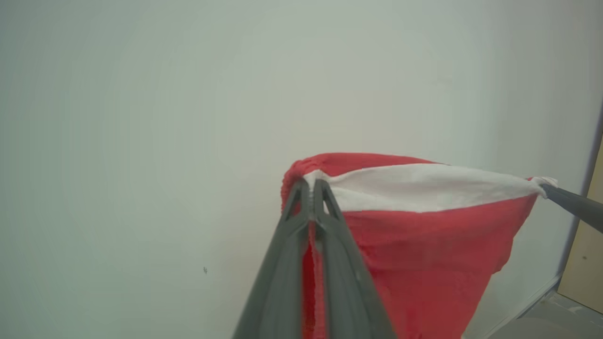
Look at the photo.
Give me the depth of the pale wall seen at (141, 118). Answer in metres. Answer: ~0.237 metres
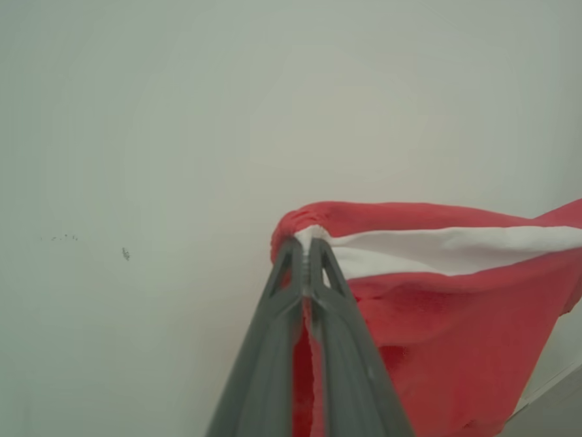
Give me the depth of the pale wall seen at (135, 153). Answer in metres. Answer: ~0.215 metres
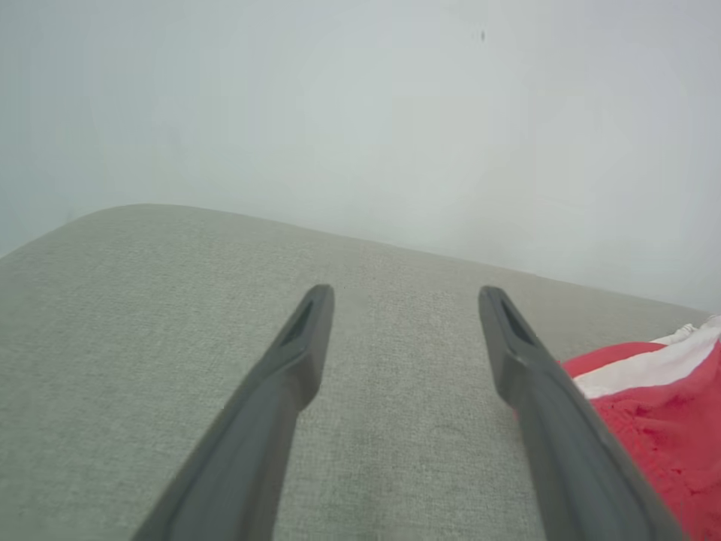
Give me the depth of the point at (443, 50). Answer in metres. Answer: ~0.483 metres
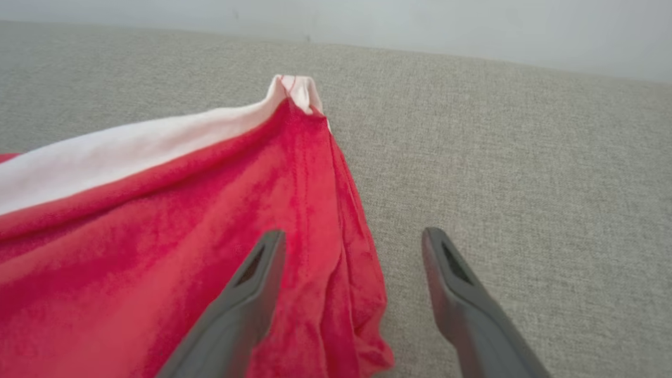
Give me the depth of the point at (489, 244). Answer in metres. Answer: ~0.142 metres
